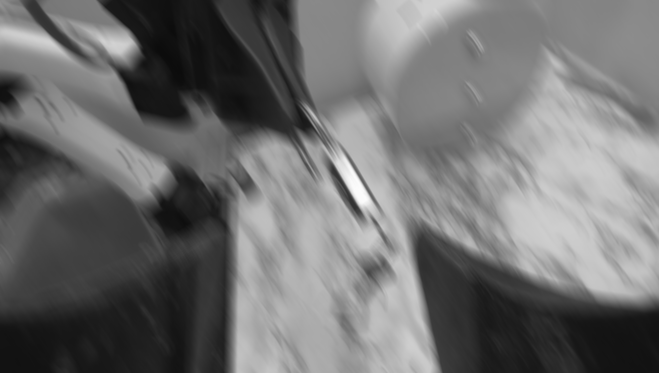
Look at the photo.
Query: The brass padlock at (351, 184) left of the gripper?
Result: No
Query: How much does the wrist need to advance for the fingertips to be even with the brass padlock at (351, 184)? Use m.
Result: 0.013 m forward.
